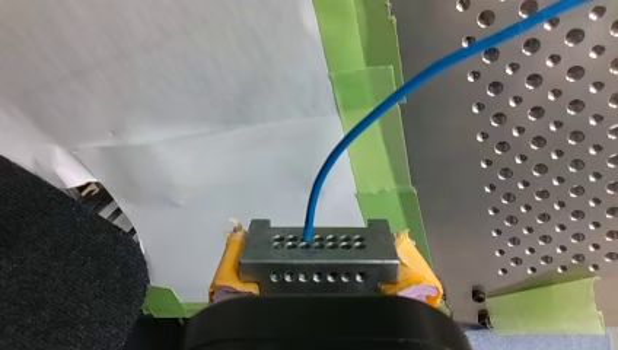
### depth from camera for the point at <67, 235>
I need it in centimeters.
43cm

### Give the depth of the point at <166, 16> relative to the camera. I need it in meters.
0.29m

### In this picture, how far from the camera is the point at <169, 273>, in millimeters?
469mm

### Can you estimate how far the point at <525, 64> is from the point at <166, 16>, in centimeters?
22cm

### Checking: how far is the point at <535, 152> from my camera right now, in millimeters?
268mm

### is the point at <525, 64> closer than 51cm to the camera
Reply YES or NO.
YES

